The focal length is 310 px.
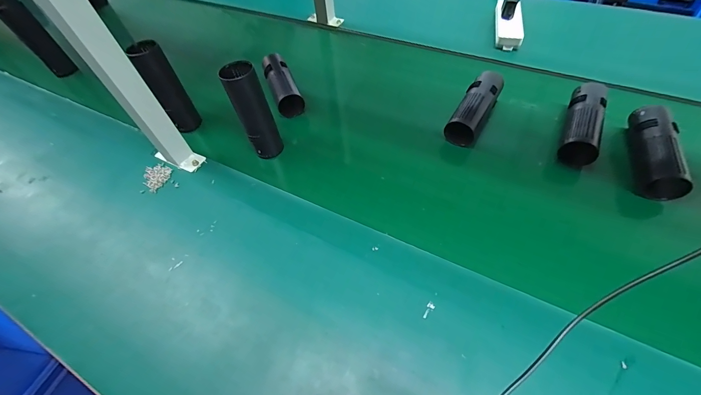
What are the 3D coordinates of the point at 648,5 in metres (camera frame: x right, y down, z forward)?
(1.245, -0.802, 1.307)

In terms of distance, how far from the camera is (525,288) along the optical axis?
0.560 meters

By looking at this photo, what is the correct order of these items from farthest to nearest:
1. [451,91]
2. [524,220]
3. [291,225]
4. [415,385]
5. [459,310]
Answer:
[451,91] → [524,220] → [291,225] → [459,310] → [415,385]

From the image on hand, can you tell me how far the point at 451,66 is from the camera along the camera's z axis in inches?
29.12

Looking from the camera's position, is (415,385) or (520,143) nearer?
(415,385)

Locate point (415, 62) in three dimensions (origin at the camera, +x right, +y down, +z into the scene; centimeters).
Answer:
(16.0, -33.2, 77.0)

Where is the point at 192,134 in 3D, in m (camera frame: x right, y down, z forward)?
(-0.331, -0.132, 0.656)

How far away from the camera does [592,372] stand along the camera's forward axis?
35.4 centimetres

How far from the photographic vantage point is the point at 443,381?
354 mm

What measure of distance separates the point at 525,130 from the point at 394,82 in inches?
13.45

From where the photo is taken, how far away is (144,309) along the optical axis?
41.4cm

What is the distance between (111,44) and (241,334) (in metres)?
0.411

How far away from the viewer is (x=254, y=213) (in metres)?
0.503

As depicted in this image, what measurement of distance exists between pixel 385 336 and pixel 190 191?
395mm

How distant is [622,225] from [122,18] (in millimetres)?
1714

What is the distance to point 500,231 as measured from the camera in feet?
1.951

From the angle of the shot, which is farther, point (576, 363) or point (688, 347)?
point (688, 347)

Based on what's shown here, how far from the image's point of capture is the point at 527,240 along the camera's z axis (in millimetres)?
569

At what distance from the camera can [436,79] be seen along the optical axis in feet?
2.503

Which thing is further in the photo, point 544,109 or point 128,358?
point 544,109

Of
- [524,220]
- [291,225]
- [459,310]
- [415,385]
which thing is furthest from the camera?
[524,220]

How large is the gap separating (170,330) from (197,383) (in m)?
0.079

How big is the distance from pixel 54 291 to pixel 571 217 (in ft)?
2.638
